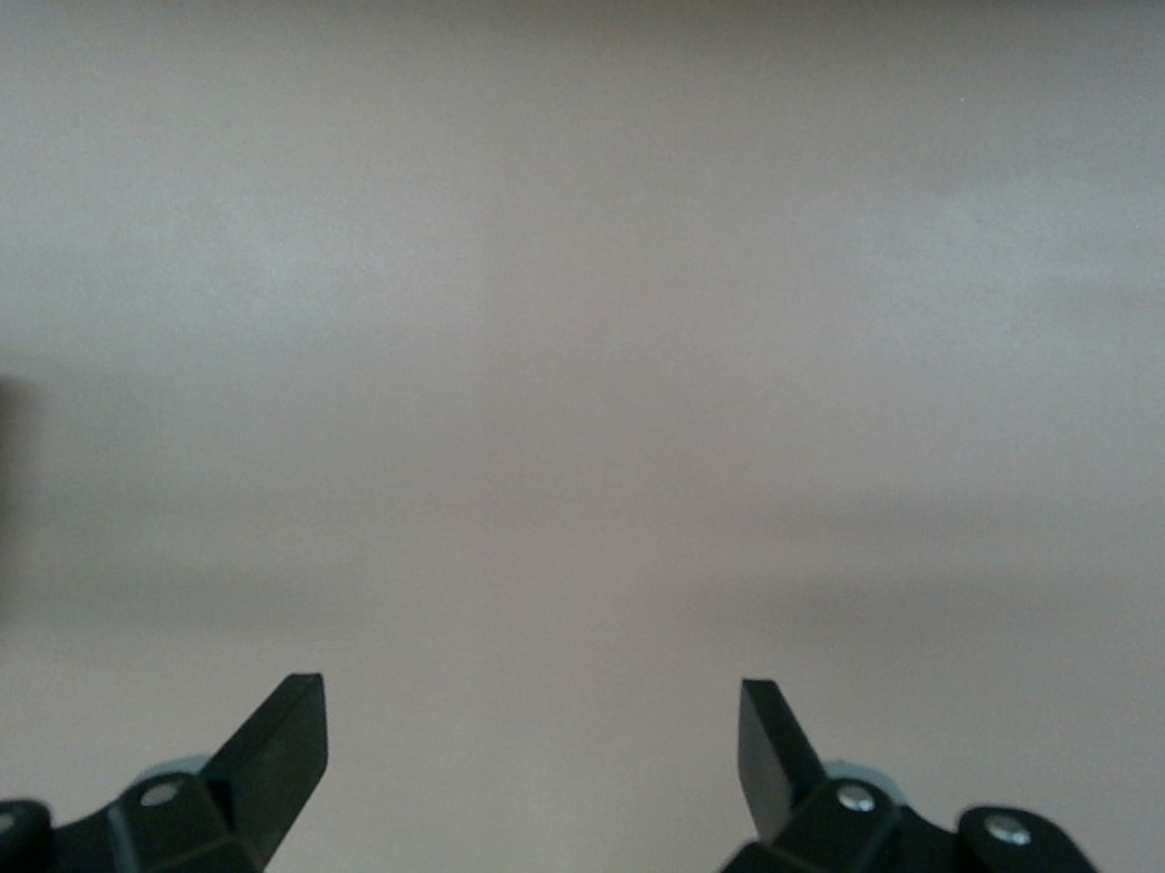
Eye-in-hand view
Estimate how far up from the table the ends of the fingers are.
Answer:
16.1 inches
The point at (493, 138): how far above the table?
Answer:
0.0 inches
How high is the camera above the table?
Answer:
22.3 inches
